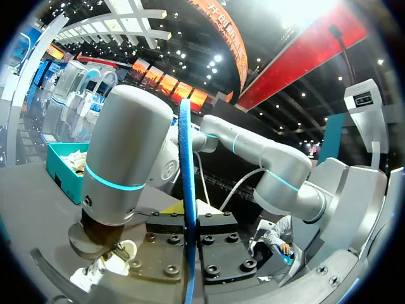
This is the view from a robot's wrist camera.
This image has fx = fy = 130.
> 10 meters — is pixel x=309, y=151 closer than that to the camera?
Yes.
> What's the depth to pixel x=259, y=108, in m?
Approx. 5.675 meters.
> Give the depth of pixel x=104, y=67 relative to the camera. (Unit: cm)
Approx. 376.2 centimeters.
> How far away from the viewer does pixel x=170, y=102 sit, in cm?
Approx. 576.7 centimeters.
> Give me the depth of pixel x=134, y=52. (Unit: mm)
Approx. 4696 millimeters.
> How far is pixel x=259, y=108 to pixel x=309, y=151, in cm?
Approx. 388.2 centimeters.
